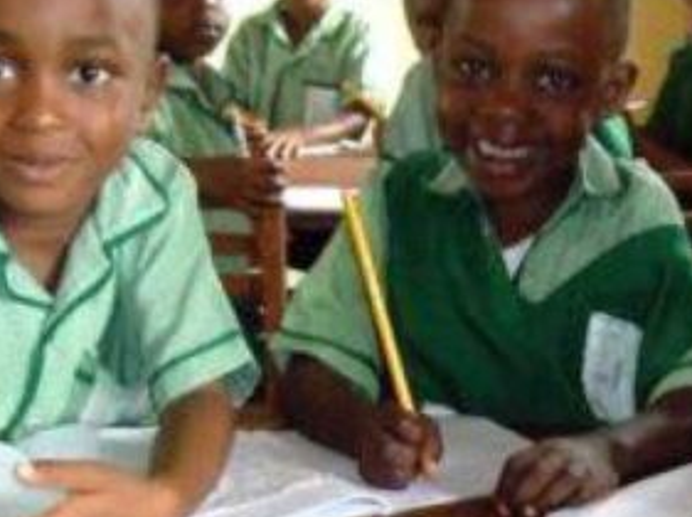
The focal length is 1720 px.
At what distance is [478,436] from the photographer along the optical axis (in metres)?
1.42

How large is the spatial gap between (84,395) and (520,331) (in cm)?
43

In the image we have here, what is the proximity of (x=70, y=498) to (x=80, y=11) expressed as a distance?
1.55 feet

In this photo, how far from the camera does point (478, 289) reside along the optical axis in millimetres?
1667

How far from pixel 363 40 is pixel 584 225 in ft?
10.1

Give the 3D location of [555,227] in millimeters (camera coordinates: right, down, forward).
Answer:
(204, -30, 1671)

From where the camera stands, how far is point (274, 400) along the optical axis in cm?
157

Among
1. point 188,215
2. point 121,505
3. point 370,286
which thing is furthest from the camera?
point 188,215

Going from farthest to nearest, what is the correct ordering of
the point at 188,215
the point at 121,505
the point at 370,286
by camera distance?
the point at 188,215 > the point at 370,286 > the point at 121,505

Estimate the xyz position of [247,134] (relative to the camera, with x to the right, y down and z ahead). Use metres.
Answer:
(-0.20, -0.26, 3.62)

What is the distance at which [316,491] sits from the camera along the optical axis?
124cm

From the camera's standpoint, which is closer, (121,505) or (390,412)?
(121,505)

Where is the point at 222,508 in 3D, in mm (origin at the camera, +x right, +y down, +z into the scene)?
(-87, 177, 1213)

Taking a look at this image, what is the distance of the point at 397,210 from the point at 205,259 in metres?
0.29

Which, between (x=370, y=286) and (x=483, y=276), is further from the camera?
(x=483, y=276)

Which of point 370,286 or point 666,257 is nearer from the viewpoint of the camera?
point 370,286

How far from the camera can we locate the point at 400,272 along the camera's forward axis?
5.69 ft

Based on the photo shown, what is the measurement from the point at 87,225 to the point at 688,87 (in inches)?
100

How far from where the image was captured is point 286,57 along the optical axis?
469cm

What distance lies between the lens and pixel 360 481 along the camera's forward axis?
128 cm

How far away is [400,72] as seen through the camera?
5961mm

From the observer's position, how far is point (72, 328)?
1.45m

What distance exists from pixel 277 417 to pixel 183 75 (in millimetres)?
2328
